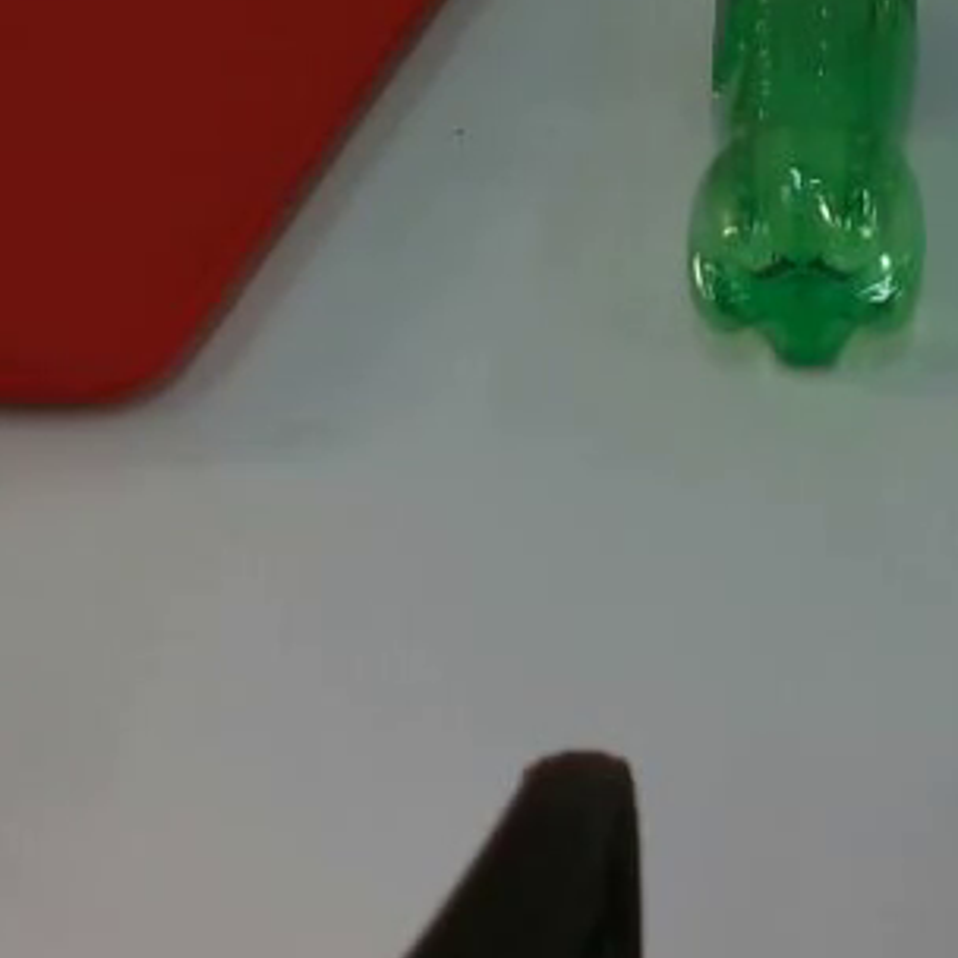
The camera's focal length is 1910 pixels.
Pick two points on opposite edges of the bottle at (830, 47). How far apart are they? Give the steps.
Real span ≈ 5.6 cm
Endpoints: (713, 47), (912, 47)
Span in pixels = 912 − 713 = 199 px
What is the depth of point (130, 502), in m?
0.487
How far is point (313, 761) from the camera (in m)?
0.437
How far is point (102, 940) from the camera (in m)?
0.411
